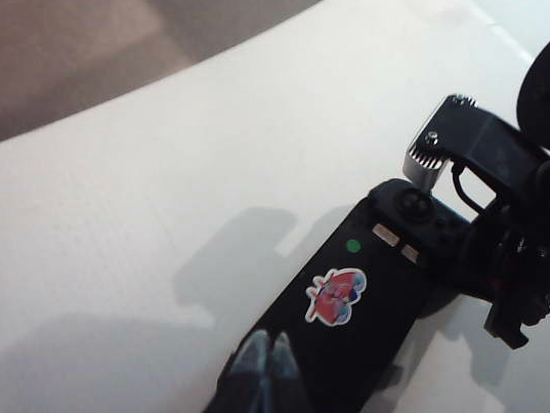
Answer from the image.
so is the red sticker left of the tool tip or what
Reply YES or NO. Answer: NO
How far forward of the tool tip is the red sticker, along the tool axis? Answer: In the gripper's forward direction, the gap from the tips to the red sticker measures 170 mm.
